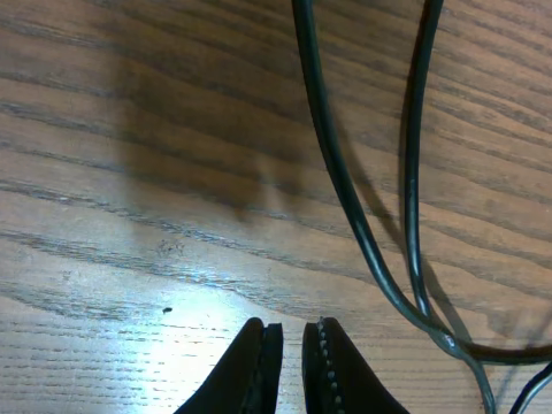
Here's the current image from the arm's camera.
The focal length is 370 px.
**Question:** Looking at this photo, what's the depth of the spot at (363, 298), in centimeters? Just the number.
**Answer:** 14.1

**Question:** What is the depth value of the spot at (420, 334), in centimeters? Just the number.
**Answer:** 15.1

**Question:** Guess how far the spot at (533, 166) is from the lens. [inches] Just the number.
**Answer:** 5.5

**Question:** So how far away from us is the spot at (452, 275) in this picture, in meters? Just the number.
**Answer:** 0.146

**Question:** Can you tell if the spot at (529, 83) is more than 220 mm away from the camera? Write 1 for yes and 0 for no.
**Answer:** 0

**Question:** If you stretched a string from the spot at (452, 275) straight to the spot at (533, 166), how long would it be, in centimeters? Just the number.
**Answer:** 5.3

